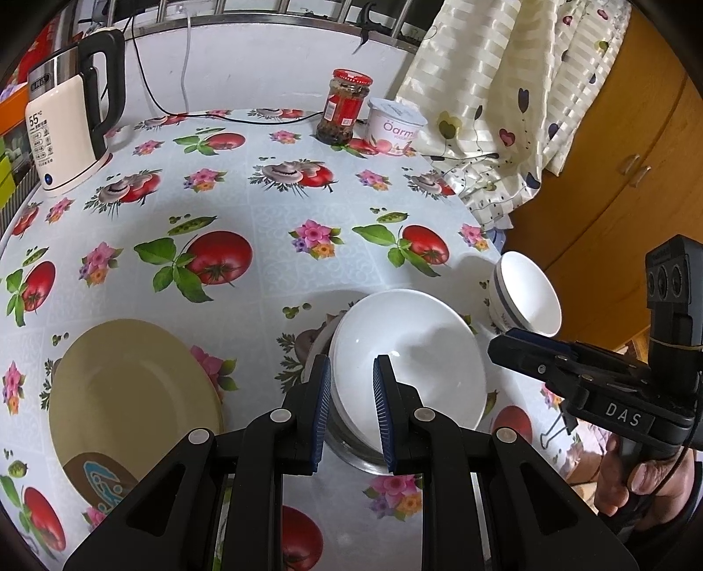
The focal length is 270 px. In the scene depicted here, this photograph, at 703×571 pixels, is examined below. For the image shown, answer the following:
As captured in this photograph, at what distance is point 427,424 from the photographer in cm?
7.2

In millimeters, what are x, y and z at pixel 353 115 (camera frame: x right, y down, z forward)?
(6, -296, 376)

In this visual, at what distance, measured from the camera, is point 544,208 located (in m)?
0.783

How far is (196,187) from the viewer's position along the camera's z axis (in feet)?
0.917

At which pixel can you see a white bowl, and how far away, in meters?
[411, 360], 0.188 meters

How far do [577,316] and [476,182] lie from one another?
2.078 feet

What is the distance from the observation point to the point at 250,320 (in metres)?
0.215

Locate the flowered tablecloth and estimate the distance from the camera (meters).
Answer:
(264,211), 0.286 meters

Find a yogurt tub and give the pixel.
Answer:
(396, 128)

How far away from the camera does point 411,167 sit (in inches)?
17.85

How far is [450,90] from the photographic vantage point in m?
0.463

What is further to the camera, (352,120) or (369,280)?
(352,120)

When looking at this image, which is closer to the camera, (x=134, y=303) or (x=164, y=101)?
(x=134, y=303)

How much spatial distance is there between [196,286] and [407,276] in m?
0.215

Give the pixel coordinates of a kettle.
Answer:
[66, 119]

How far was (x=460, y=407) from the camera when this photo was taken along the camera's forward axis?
0.519 feet

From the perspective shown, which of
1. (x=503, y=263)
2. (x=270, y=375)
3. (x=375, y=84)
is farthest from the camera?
(x=375, y=84)

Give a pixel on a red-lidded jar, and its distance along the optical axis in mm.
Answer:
(345, 108), 358 mm

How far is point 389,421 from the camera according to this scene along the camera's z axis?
0.254ft

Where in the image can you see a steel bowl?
[352, 448]

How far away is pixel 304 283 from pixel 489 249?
0.288 m

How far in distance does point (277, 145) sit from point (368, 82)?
0.589 feet

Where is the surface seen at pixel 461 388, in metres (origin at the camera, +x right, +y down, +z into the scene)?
(0.076, 0.064, 0.165)
